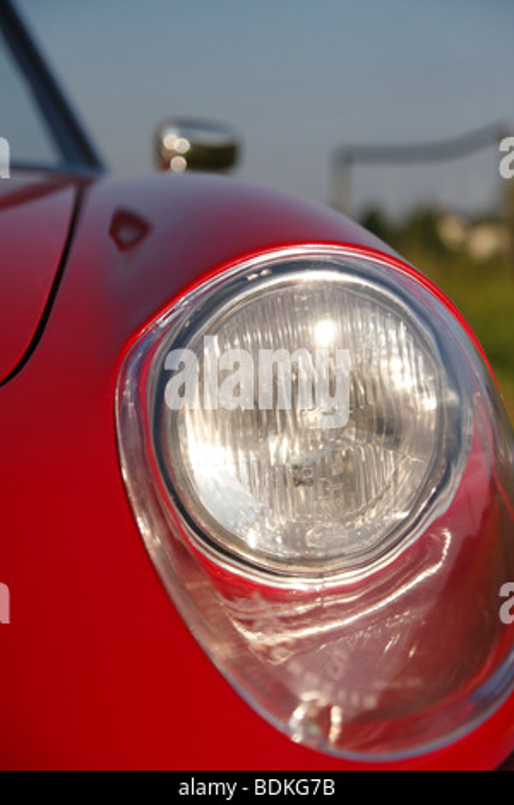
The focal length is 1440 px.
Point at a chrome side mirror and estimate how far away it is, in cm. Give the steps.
Location: (194, 146)
Edges: (155, 144), (239, 149)
Apparent span = √((239 − 155)² + (149 − 144)²) = 84 px
Real span ≈ 10.2 cm
Distance = focal length × real span ÷ apparent span = 1440 × 10.2 ÷ 84 = 174.9 cm
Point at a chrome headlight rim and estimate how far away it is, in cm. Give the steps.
Location: (204, 314)
Edges: (262, 584), (300, 245)
Apparent span = √((300 − 262)² + (584 − 245)²) = 341 px
Real span ≈ 20.1 cm
Distance = focal length × real span ÷ apparent span = 1440 × 20.1 ÷ 341 = 84.9 cm
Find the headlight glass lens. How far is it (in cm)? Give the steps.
Location: (305, 418)
Edges: (264, 271), (346, 569)
Apparent span = √((346 − 264)² + (569 − 271)²) = 309 px
Real span ≈ 18.3 cm
Distance = focal length × real span ÷ apparent span = 1440 × 18.3 ÷ 309 = 85.3 cm
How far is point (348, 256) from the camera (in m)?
0.88
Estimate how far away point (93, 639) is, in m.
0.78
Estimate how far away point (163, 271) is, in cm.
87.1
